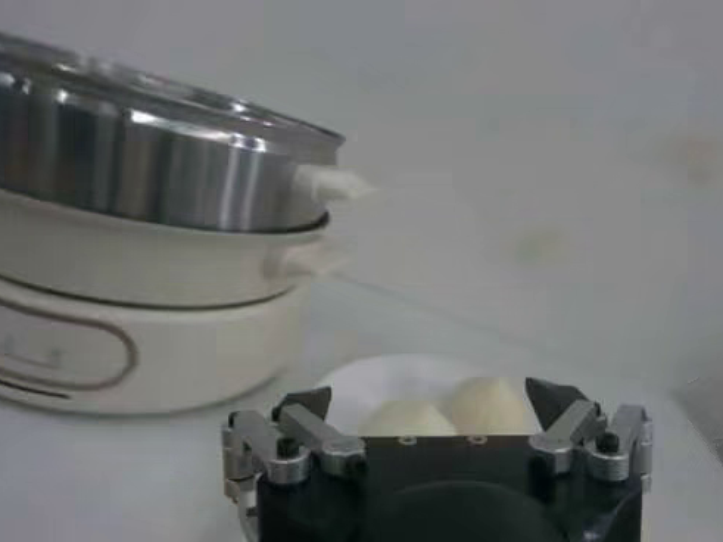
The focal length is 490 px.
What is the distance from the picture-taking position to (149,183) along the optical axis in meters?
0.265

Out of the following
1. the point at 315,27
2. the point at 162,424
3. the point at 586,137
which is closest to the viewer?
the point at 162,424

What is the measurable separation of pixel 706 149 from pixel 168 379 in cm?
66.3

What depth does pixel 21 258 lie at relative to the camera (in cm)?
28.0

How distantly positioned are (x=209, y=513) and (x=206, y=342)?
102mm

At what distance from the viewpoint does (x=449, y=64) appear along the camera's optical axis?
644 mm

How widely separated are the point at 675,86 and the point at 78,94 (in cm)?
64.4

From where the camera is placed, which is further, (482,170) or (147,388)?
(482,170)

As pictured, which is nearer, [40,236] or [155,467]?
[40,236]

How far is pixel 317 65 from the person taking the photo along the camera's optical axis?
0.700 metres

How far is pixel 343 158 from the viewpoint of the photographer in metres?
0.707

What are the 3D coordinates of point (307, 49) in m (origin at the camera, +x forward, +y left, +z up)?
(0.699, 0.075, 0.313)

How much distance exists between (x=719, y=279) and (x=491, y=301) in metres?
0.308

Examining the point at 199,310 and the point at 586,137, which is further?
the point at 586,137

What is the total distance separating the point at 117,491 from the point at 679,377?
69.1 cm

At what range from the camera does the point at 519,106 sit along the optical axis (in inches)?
24.79

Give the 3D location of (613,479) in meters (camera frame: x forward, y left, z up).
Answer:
(0.139, -0.077, -0.063)

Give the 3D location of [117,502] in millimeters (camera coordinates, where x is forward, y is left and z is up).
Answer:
(285, 138, -132)

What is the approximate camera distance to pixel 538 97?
62.1 centimetres

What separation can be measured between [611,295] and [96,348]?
0.613 metres

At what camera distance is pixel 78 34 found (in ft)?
2.565

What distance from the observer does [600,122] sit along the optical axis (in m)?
0.607

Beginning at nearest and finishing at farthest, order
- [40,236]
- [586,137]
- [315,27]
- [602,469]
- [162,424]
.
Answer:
[602,469], [40,236], [162,424], [586,137], [315,27]
